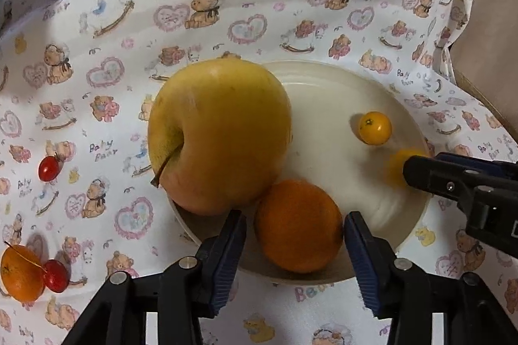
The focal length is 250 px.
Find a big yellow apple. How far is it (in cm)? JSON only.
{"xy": [219, 128], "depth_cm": 10.2}
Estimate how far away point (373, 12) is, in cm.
23.6
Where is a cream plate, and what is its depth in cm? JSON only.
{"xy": [330, 98], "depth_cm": 22.2}
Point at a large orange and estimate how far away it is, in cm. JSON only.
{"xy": [297, 220], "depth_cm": 11.1}
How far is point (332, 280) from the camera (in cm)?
11.3
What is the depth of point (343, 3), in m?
0.213
